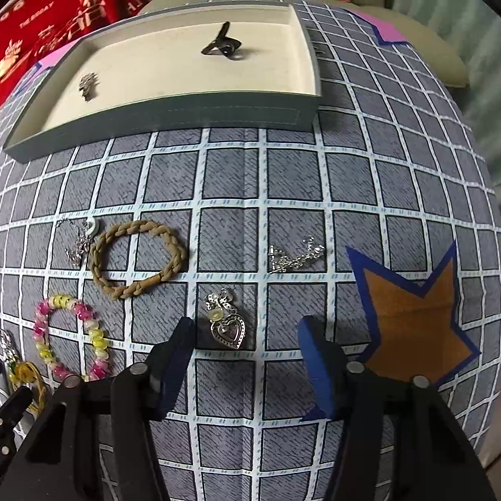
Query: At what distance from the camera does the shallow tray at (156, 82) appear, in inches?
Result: Somewhere near 6.0 in.
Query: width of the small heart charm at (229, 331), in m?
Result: That'd be about 0.018 m.
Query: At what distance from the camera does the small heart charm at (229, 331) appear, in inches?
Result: Its depth is about 4.9 in.
